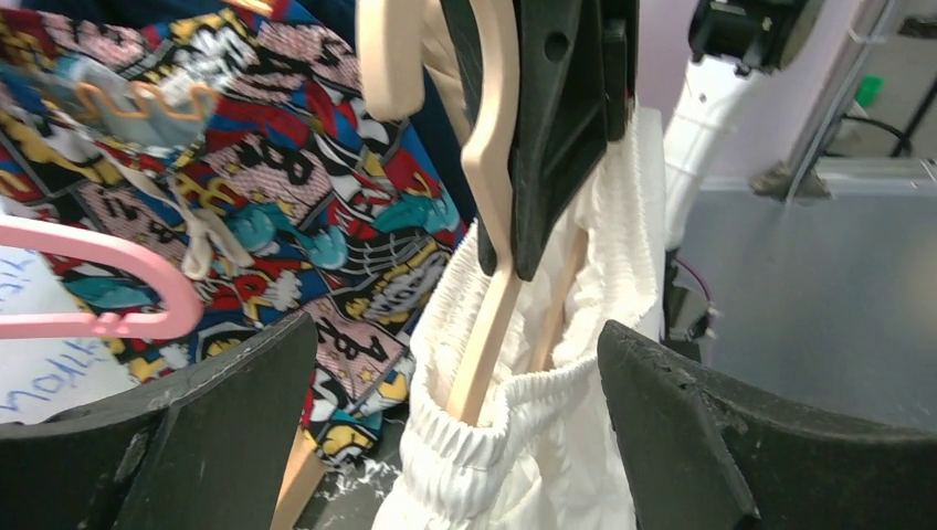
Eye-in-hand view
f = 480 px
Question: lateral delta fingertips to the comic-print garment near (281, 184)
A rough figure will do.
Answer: Left: 16 centimetres

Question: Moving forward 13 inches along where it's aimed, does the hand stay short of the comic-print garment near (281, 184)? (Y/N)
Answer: N

